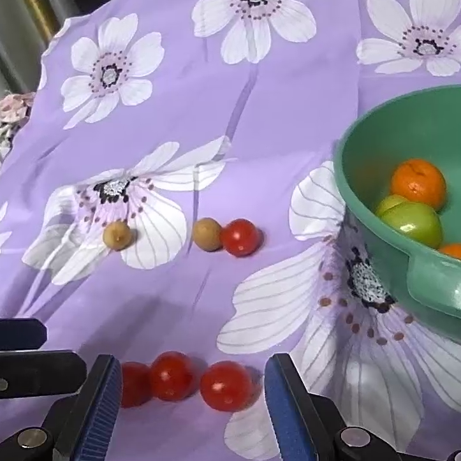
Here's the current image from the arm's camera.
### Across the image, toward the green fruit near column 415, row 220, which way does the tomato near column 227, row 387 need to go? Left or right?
right

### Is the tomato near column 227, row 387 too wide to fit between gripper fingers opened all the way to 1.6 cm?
yes

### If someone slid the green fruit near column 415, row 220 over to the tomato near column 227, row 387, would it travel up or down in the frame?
down

